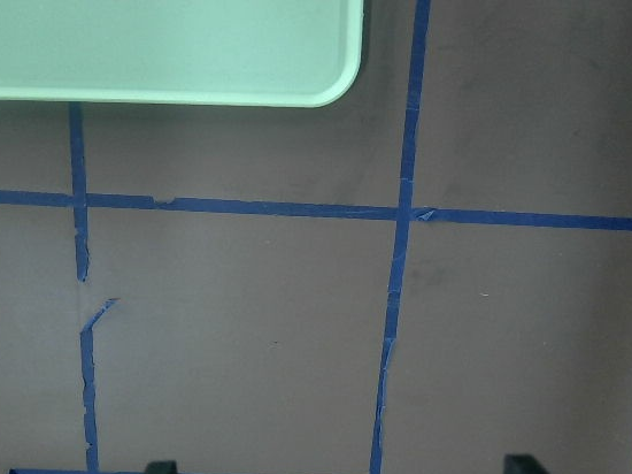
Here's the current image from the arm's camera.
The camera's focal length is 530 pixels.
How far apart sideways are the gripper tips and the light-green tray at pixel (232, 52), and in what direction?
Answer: left 6.0 cm
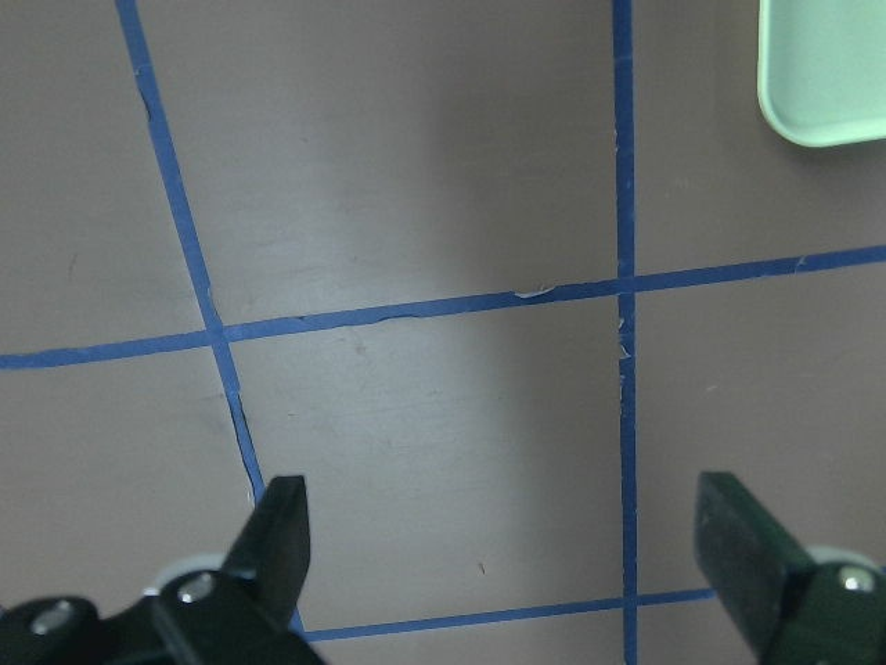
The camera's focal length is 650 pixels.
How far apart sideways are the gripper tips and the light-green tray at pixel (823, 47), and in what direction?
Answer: right 17.1 cm
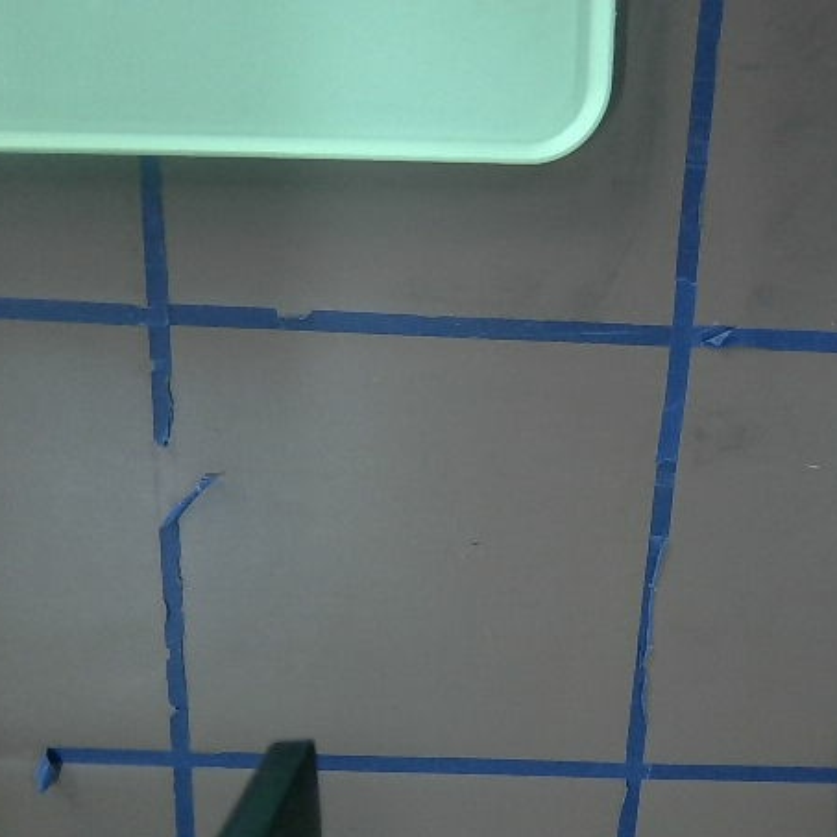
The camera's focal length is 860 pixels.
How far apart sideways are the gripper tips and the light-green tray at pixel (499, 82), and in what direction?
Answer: left 1.8 cm
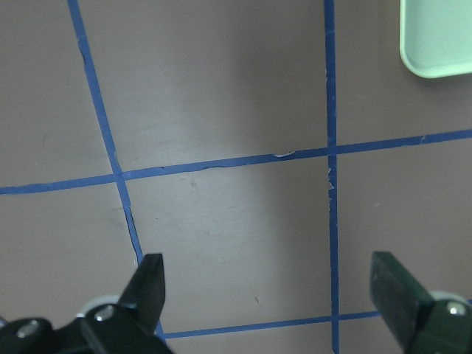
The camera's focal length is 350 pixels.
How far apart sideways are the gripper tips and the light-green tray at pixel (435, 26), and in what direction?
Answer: right 17.3 cm
